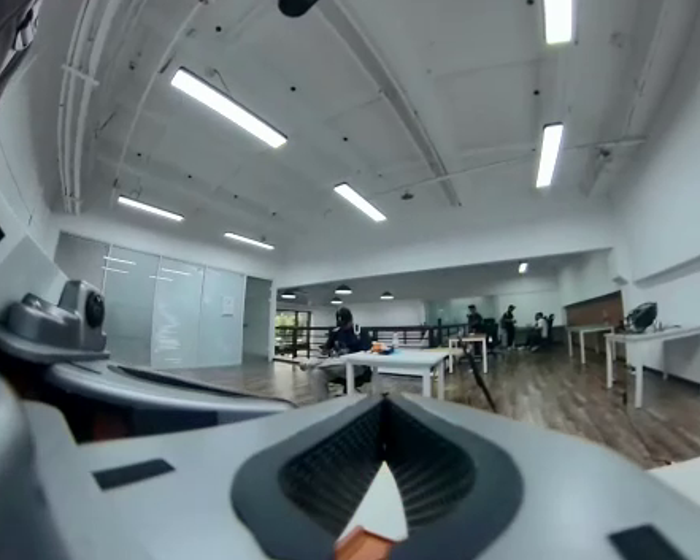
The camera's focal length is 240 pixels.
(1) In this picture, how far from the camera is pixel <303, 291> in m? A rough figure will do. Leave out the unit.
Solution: 6.3
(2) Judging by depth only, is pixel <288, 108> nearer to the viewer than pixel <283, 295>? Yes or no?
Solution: yes
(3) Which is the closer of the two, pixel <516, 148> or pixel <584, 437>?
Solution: pixel <584, 437>
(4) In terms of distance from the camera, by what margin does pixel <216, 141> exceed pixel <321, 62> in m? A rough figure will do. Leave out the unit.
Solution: 1.2
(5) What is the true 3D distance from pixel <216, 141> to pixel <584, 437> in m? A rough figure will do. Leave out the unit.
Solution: 5.5
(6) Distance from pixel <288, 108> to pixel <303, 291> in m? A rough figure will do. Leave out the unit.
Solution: 4.4
